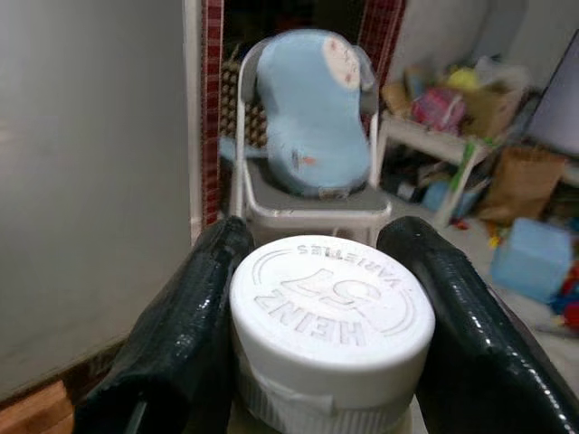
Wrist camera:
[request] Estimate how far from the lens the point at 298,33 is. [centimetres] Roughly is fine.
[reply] 100cm
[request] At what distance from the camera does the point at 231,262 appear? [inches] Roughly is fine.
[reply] 3in
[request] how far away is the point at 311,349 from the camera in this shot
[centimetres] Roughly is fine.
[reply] 6cm
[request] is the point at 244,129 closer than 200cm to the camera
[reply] yes
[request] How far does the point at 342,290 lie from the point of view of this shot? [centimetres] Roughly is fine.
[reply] 7cm
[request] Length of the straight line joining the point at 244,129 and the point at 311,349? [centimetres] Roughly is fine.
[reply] 111cm
